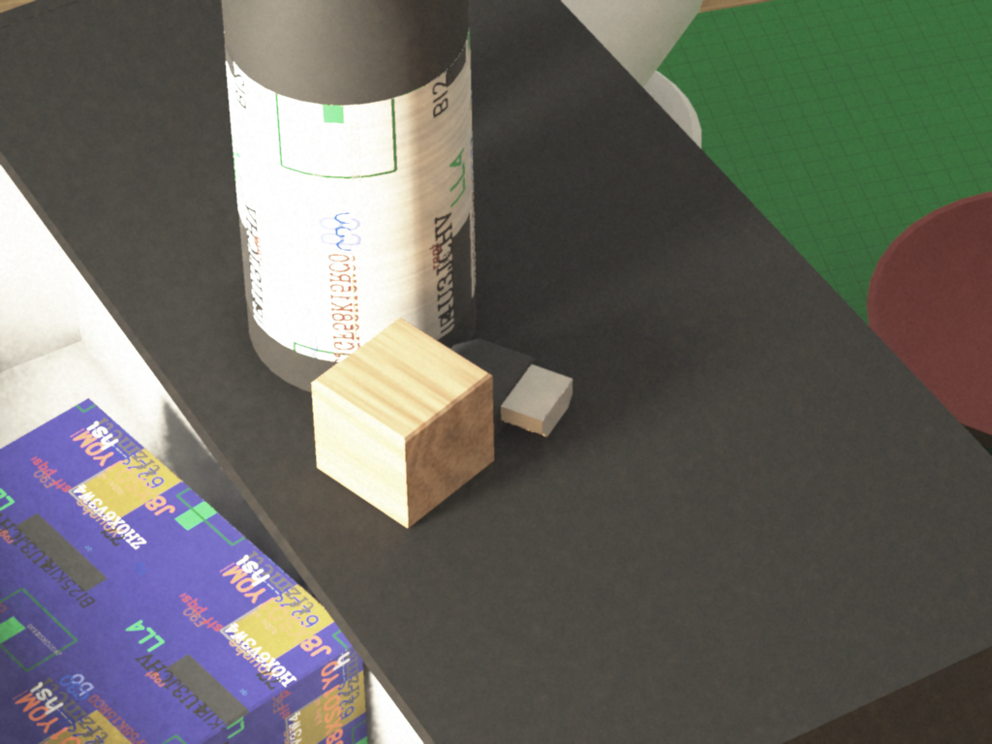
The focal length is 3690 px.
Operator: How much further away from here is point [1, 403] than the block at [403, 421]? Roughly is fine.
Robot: Around 0.25 meters
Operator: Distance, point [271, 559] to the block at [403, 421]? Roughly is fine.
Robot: Around 0.17 meters
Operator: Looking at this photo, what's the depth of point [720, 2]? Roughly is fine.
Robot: Around 3.08 meters
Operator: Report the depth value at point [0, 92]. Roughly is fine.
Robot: Around 1.17 meters
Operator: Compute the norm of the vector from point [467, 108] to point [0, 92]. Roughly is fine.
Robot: Around 0.21 meters
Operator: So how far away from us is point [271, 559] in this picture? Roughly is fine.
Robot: Around 1.17 meters
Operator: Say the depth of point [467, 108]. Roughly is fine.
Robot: Around 1.03 meters
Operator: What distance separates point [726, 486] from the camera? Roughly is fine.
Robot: Around 1.04 meters
